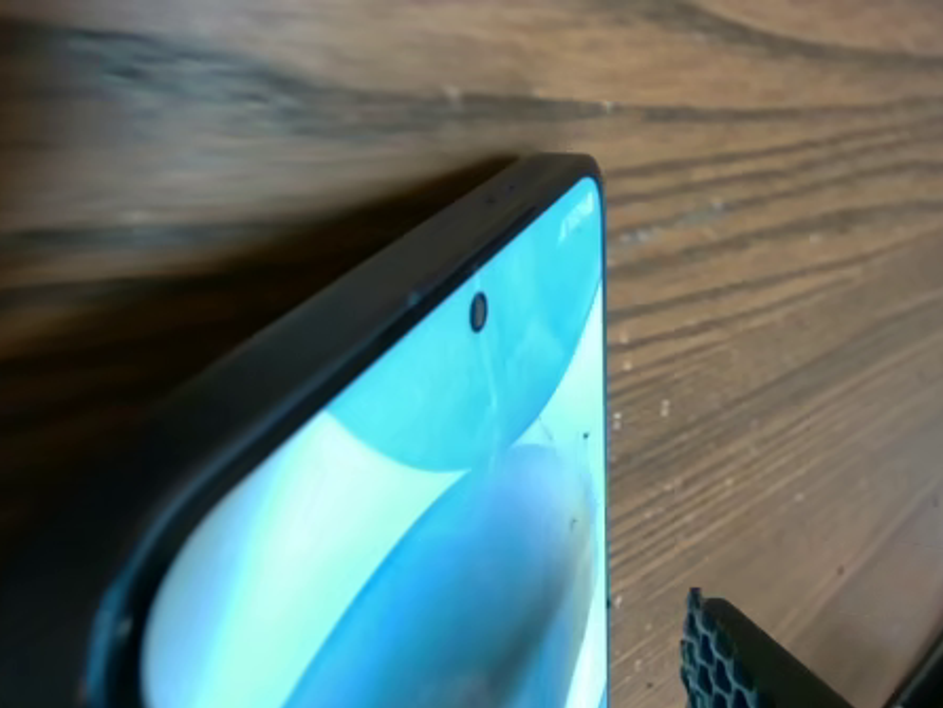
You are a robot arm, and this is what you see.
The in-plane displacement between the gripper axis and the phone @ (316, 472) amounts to 16 millimetres to the left and 44 millimetres up.
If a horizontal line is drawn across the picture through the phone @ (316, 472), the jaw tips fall below it.
